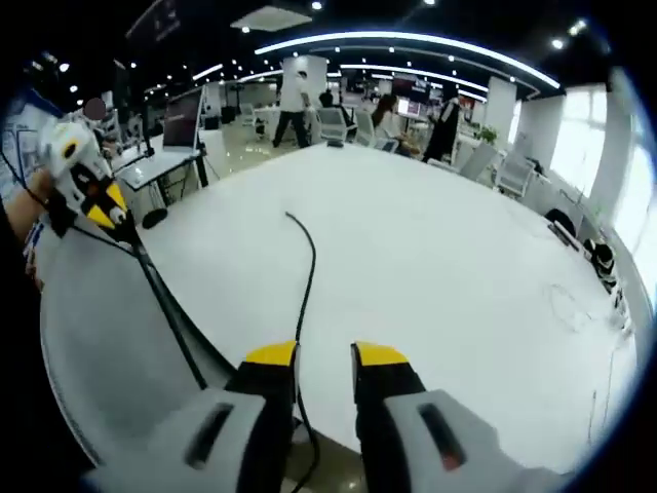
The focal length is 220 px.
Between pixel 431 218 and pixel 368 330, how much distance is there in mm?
388

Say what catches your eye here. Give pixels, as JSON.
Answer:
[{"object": "cable", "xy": [312, 263]}]

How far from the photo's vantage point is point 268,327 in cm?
30.7

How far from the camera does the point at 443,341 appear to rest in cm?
28.4

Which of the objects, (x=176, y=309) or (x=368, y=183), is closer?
(x=176, y=309)

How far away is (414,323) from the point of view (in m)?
0.314

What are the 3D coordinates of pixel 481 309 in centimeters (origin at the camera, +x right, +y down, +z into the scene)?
(29.0, 11.4, 32.2)

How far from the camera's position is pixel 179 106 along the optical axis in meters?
0.545

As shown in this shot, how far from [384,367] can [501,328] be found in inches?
14.80

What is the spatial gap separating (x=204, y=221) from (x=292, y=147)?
342.5 cm

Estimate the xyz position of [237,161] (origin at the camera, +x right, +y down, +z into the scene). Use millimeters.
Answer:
(-1420, -1374, 3003)

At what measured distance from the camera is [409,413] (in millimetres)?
47

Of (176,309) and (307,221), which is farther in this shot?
(307,221)

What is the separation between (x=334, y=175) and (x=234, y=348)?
0.628 m

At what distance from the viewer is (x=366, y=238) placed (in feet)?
1.544

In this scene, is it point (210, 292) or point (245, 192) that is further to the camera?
point (245, 192)

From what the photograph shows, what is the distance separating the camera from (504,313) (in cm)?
30.9

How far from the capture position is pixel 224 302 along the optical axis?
1.098ft
